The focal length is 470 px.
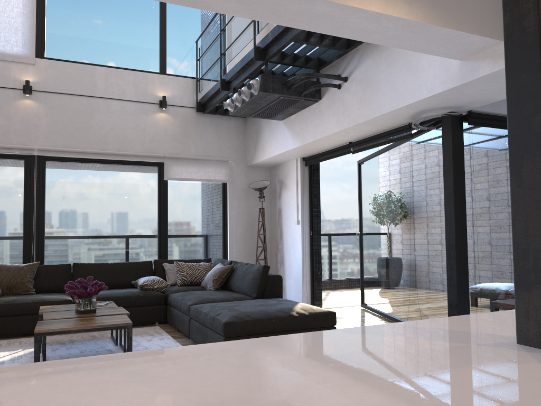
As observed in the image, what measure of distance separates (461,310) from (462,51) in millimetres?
2132

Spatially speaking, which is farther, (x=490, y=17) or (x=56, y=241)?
(x=56, y=241)

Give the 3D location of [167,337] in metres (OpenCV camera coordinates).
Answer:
(-1.00, 1.24, 4.58)

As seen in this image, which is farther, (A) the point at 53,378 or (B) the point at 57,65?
(B) the point at 57,65

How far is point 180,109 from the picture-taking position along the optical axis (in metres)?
6.76

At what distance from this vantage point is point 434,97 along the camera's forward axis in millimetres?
3665

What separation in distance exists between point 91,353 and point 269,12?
308 centimetres

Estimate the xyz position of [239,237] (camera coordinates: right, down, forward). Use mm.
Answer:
(-464, 403, 7028)

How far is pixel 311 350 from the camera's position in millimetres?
1098

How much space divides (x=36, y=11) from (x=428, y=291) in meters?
5.87

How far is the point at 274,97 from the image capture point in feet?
16.5

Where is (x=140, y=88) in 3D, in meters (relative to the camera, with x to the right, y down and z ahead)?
(-1.82, -1.70, 6.54)

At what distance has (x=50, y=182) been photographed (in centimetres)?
607

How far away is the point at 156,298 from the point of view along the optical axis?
5256mm

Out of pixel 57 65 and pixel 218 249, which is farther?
pixel 218 249

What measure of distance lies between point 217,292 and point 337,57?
2777mm

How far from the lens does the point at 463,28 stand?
9.50ft

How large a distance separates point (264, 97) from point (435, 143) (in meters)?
1.83

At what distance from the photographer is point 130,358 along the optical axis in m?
1.05

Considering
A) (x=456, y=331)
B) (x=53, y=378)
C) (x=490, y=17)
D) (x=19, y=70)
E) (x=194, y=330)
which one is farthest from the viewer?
(x=19, y=70)

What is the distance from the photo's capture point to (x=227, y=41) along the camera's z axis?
574cm

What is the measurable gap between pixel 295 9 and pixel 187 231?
183 inches

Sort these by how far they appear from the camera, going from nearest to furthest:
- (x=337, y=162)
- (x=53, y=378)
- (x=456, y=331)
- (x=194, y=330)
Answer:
(x=53, y=378)
(x=456, y=331)
(x=194, y=330)
(x=337, y=162)
